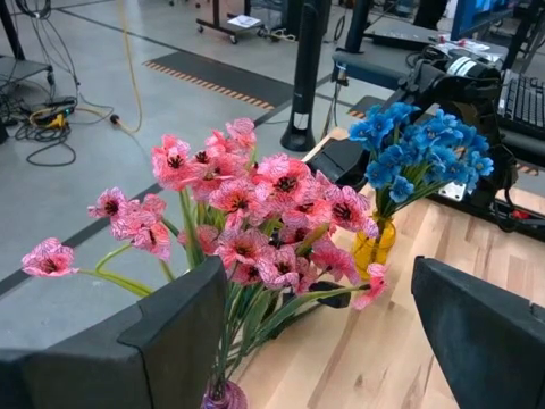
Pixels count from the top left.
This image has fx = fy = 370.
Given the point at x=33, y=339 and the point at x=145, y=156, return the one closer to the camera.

the point at x=33, y=339

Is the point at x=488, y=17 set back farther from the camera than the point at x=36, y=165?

no

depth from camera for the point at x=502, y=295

0.08 metres

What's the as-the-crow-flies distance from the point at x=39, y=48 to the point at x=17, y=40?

0.42 metres

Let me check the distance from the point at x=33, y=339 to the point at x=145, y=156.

1.25 metres

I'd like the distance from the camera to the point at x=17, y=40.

2.94 metres

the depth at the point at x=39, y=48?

3.34 metres

